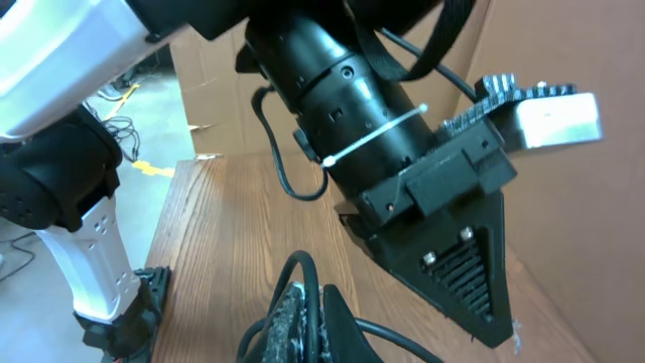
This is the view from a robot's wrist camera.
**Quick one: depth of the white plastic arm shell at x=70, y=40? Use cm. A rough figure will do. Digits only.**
17

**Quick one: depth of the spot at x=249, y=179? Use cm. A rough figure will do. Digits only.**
91

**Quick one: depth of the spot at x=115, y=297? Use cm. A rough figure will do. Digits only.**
42

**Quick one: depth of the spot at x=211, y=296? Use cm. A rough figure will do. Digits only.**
63

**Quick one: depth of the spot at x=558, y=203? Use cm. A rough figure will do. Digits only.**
61

